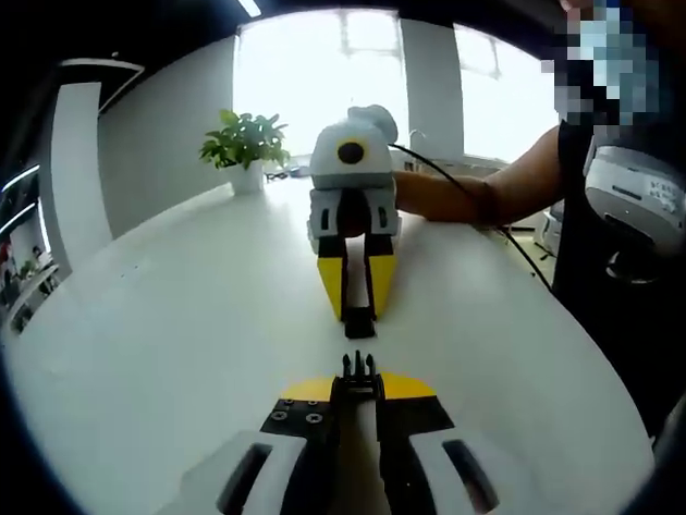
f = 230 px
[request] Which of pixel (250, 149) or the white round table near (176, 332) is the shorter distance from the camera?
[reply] Going with the white round table near (176, 332).
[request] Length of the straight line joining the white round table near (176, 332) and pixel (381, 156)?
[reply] About 24.6 centimetres, straight-line.
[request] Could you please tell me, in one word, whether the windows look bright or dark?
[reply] Bright
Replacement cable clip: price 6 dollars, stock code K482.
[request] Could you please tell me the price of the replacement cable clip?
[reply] The replacement cable clip costs 6 dollars.
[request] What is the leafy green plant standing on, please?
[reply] On the white table
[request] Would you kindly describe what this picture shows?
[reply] Two grippers with yellow and black fingers, each holding a black connector piece, face each other above a white table, with a potted plant, bright windows and a person in dark clothing nearby.
